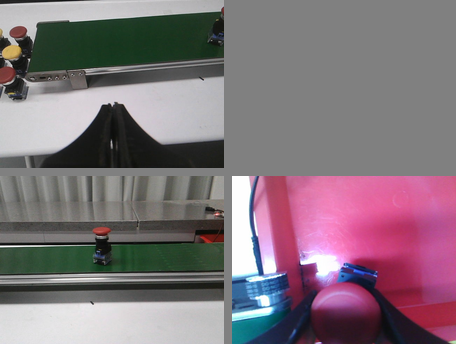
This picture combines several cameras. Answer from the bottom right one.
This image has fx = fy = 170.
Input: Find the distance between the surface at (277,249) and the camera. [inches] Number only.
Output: 6.1
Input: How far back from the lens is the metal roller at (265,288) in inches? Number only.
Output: 4.5
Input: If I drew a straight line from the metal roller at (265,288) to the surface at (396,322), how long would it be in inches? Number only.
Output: 3.3
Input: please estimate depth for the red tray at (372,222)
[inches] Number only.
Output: 7.0
